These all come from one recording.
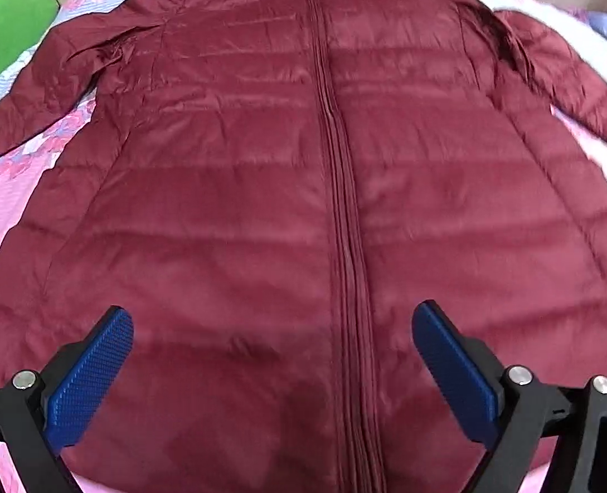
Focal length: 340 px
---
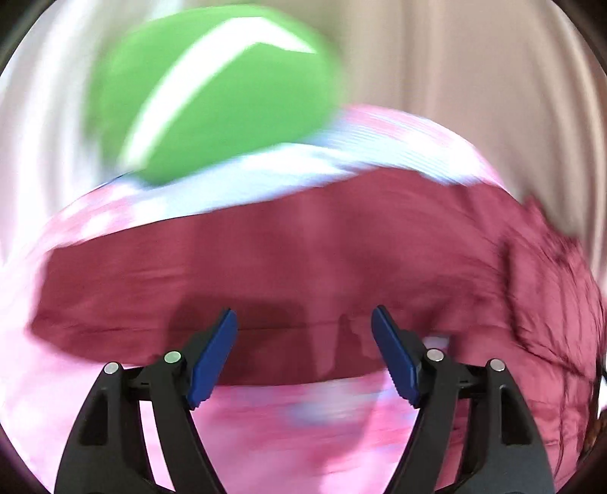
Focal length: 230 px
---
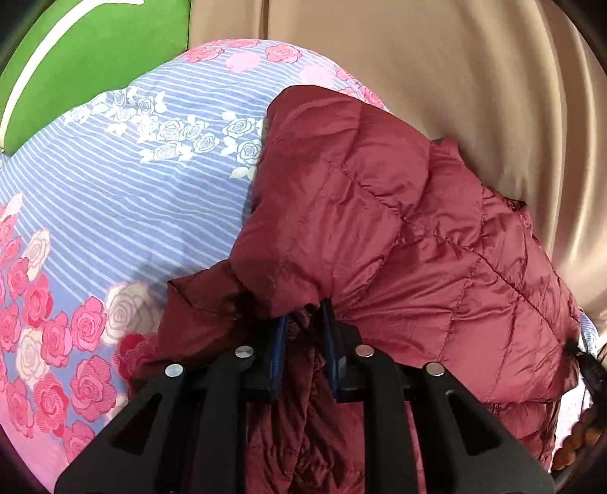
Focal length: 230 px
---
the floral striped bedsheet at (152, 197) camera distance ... 12.9 cm
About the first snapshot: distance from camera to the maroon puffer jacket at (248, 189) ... 20.0 cm
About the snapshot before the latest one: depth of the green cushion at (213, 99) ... 19.7 cm
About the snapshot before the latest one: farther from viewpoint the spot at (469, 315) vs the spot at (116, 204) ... the spot at (116, 204)
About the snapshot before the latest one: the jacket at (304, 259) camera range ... 16.2 cm
